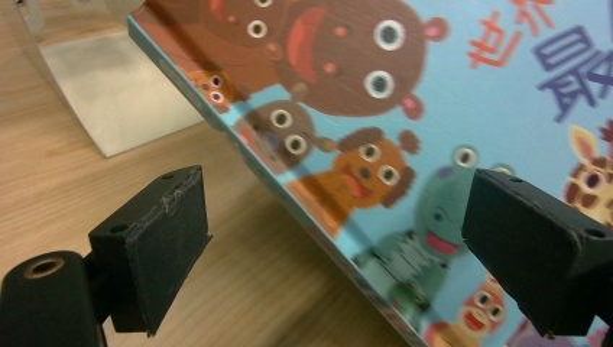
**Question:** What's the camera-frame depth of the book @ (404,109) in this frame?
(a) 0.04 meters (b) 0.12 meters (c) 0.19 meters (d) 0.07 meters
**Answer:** (b) 0.12 meters

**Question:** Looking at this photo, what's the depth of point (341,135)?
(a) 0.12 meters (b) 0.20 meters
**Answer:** (a) 0.12 meters

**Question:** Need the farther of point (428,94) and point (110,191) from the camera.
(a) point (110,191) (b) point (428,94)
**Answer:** (a) point (110,191)

